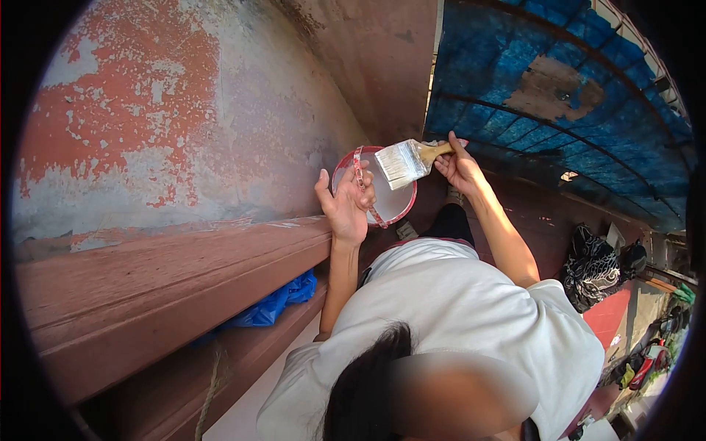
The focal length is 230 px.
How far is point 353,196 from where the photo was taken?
0.36 metres

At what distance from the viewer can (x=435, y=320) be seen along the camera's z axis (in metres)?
0.19

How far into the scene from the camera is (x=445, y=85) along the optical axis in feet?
1.43

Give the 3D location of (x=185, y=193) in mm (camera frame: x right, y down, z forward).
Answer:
(-193, -31, 196)

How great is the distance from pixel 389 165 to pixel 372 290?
0.720 feet

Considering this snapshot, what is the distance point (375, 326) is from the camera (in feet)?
0.73

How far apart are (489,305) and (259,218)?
35.0 cm

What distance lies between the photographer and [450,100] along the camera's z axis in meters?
0.52

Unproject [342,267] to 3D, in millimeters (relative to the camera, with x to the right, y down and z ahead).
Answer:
(-27, 74, 356)

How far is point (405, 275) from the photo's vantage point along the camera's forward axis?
0.28 meters

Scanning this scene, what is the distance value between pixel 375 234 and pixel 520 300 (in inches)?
48.50

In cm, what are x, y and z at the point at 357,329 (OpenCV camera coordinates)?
(-0.2, 12.0, 23.1)

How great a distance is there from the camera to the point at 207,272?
12.5cm

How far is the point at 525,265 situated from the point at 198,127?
0.52 m

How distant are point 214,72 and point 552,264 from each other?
1917 mm

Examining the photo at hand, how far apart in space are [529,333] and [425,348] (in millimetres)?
95

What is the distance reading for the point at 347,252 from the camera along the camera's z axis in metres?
0.35

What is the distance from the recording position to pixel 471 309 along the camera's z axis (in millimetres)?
188
